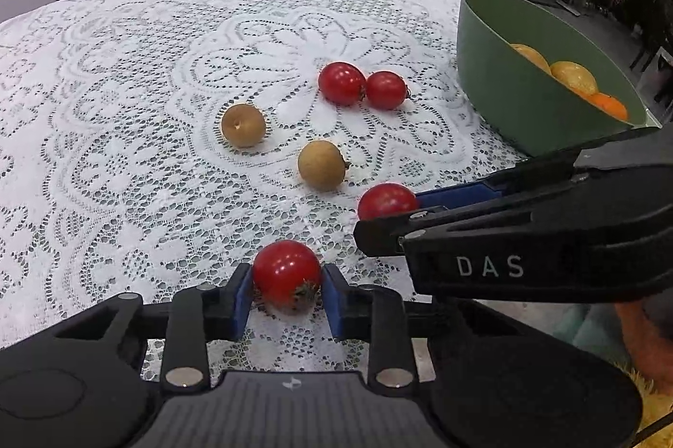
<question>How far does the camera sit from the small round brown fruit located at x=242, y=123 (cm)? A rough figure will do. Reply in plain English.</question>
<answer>Seen from the camera, the small round brown fruit located at x=242, y=123 lies at a depth of 21cm.</answer>
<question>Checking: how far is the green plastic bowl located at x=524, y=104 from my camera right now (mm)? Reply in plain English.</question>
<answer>Relative to the camera, the green plastic bowl located at x=524, y=104 sits at a depth of 203mm.</answer>
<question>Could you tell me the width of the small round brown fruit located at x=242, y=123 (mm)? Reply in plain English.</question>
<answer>The breadth of the small round brown fruit located at x=242, y=123 is about 27mm.</answer>
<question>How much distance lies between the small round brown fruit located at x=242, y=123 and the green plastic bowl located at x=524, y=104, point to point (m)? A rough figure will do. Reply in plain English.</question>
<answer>Between the small round brown fruit located at x=242, y=123 and the green plastic bowl located at x=524, y=104, the distance is 0.19m.</answer>
